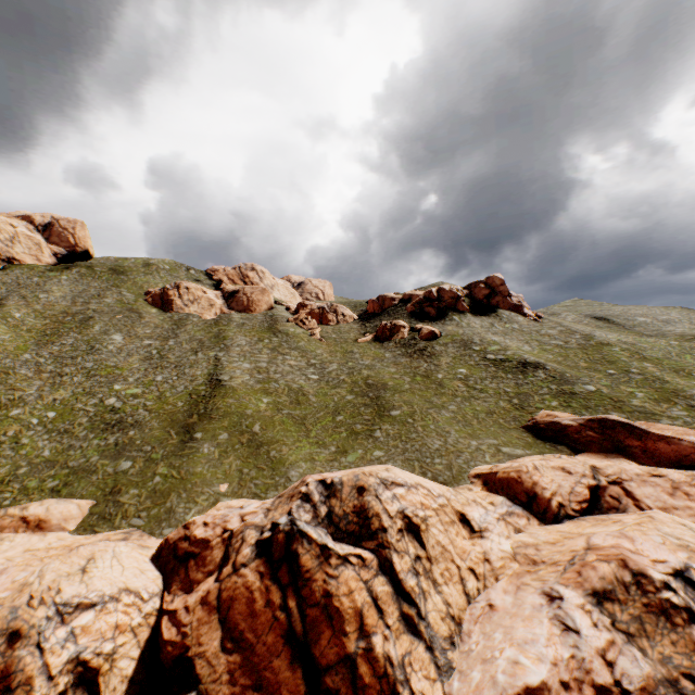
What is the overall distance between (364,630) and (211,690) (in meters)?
7.03

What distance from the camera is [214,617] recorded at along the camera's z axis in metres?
16.5

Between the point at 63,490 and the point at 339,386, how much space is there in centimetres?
2953

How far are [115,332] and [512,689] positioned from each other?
63.6 m

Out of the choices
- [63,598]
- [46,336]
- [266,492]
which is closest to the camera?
[63,598]

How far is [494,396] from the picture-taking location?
1641 inches

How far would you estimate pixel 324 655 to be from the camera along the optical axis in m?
15.0

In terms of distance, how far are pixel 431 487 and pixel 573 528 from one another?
888cm

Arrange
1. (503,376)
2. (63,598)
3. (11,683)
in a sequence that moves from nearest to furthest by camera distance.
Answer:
(11,683)
(63,598)
(503,376)

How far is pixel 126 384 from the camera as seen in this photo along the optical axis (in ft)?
147

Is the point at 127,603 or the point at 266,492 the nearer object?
the point at 127,603

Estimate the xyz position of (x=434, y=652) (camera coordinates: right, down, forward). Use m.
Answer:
(3.91, 13.62, 15.54)

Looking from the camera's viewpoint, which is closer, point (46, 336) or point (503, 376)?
point (503, 376)

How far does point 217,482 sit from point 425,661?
67.9 feet

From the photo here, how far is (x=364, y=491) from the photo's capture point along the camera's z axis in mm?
20203

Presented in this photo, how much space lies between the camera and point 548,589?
54.8ft

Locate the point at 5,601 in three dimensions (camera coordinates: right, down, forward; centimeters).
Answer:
(-1495, 1110, 1521)

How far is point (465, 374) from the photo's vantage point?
47.0 metres

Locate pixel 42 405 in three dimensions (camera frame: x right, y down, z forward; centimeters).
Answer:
(-3514, 670, 4009)

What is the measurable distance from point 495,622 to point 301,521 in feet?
34.2

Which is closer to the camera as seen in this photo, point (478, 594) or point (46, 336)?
point (478, 594)

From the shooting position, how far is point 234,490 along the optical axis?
95.0ft

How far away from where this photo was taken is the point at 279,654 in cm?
1534
